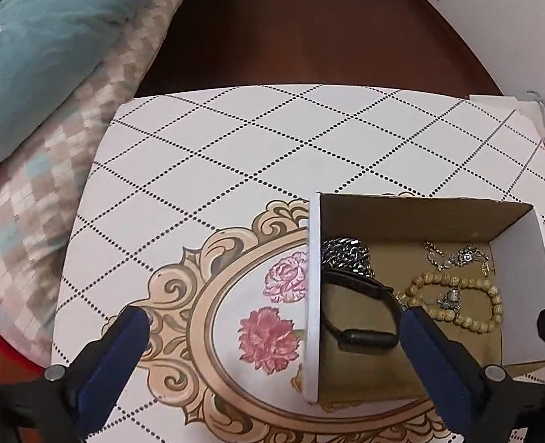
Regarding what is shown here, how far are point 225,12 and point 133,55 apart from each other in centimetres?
110.7

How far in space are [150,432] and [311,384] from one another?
0.14m

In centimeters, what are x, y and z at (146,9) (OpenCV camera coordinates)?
(-24.7, -41.4, 45.1)

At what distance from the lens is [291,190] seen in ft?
0.86

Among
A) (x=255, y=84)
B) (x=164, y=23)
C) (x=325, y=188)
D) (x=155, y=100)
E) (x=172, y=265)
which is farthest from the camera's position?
(x=255, y=84)

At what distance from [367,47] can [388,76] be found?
0.19 metres

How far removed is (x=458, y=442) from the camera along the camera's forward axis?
0.524ft

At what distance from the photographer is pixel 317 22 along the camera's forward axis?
113.6cm

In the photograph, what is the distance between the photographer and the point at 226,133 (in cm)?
29.2

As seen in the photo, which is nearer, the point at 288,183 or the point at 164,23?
the point at 288,183

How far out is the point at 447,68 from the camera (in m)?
1.00

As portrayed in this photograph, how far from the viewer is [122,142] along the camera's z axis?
0.30 m

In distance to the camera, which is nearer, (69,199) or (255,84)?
(69,199)

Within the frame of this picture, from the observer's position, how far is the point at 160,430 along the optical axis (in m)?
0.18

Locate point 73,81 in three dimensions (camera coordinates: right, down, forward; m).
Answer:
(-0.258, -0.181, 0.303)

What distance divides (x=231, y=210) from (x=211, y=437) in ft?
0.60

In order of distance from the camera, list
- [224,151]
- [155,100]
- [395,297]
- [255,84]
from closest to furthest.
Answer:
[395,297] → [224,151] → [155,100] → [255,84]

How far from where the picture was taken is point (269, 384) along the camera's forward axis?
0.20 meters

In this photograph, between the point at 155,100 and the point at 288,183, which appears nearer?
the point at 288,183

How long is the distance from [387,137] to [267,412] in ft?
0.88

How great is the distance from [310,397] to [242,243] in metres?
0.14

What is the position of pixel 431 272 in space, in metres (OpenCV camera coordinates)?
(0.127, 0.041, 0.219)

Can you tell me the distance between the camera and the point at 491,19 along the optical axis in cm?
73.6
